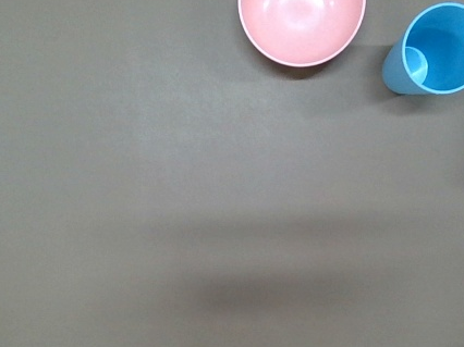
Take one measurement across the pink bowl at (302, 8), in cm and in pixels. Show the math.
Real size ≈ 13.3 cm
Opposite edges: (239, 13), (363, 13)
Size in pixels = 363 - 239 = 124 px
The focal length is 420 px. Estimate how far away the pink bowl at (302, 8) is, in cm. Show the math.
Distance = focal length · real size / size in pixels = 420 · 13.3 / 124 = 45.0 cm
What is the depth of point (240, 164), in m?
0.525
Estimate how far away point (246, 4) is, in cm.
46.0
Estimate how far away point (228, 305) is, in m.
0.556
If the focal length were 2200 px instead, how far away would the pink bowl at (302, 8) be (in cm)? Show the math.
Distance = focal length · real size / size in pixels = 2200 · 13.3 / 124 = 236.0 cm
